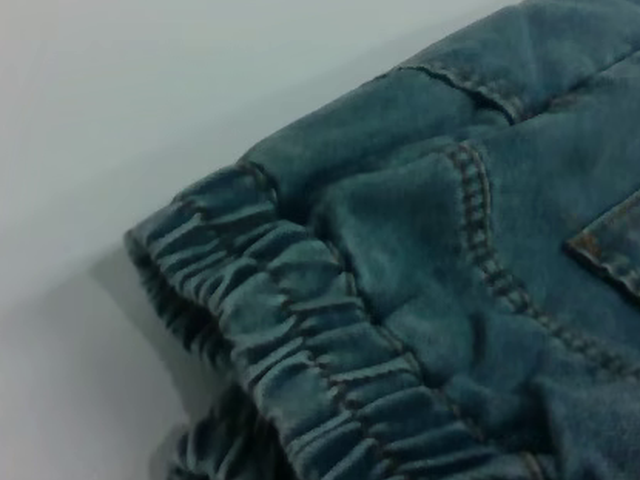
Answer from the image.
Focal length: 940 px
Which of these is closer to the viewer: pixel (235, 172) or pixel (212, 101)? Pixel (235, 172)
I'd like the distance from the camera to pixel (347, 108). Give it in millimeters. 270 millimetres
Between pixel (262, 273) and pixel (53, 187), which is further from where the shot was taken? Pixel (53, 187)
Checking: how far is pixel (170, 39) from my camera right now in millimeters? 321 millimetres
At what distance from the camera does pixel (323, 374) appear in millimeters? 215 millimetres
Distance from pixel (53, 187) to pixel (212, 101) in millimeters? 65 millimetres
